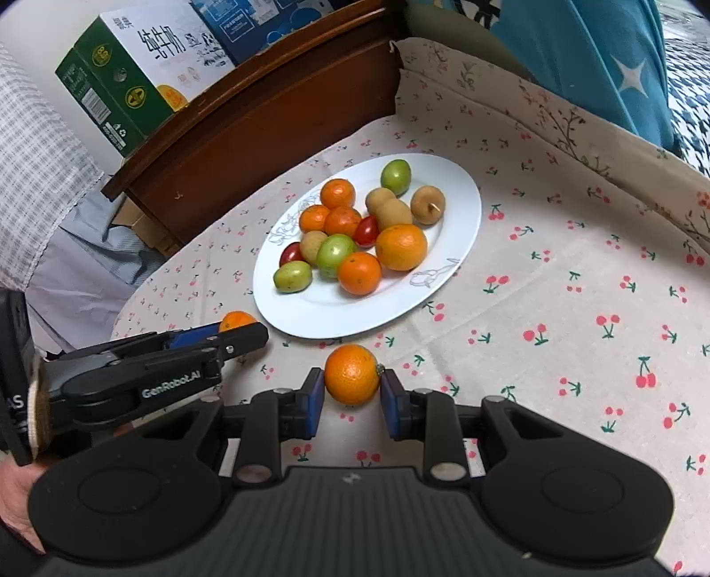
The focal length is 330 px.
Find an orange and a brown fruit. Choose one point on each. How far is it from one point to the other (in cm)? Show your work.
Orange: at (351, 365), depth: about 14.5 cm
Brown fruit: at (427, 205), depth: about 22.8 cm
Difference in the image plane: about 11.2 cm
Depth difference = 22.8 - 14.5 = 8.3 cm
Straight-line distance = sqrt(difference in the image plane^2 + depth difference^2) = sqrt(11.2^2 + 8.3^2) = 13.9 cm
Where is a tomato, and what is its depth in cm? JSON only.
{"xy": [366, 233], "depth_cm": 25.1}
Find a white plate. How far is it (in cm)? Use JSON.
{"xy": [321, 311], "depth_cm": 23.8}
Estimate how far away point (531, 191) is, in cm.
22.1
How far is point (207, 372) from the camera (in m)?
0.160
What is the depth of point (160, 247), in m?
0.631
